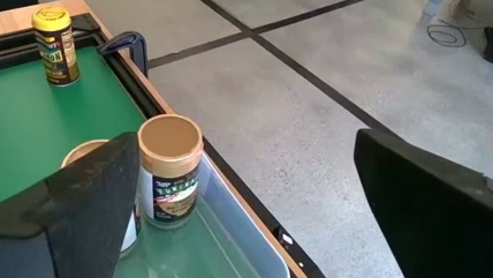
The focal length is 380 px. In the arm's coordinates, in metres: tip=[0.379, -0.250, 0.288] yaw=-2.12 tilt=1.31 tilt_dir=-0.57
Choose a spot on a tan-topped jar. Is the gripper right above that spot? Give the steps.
Tan-topped jar: pixel (169, 167)
Going straight down, the gripper lands: below the image
Error right in the image ≈ -0.032 m
Error up in the image ≈ 0.146 m
Image right, in the arm's axes = (cos(yaw), sin(yaw)) = (cos(-2.12), sin(-2.12)) = (-0.522, -0.853)
Image up, in the arm's axes = (-sin(yaw), cos(yaw)) = (0.853, -0.522)
Move = error right × image right + error up × image up = -0.032 × (-0.522, -0.853) + 0.146 × (0.853, -0.522) = (0.141, -0.049) m
Goal = tip + move = (0.379, -0.250) + (0.141, -0.049) = (0.520, -0.299) m
Distance to move = √(0.141² + (-0.049)²) = 0.149 m
Lined up (within 0.02 m)? 0.149 ≥ 0.02, so no
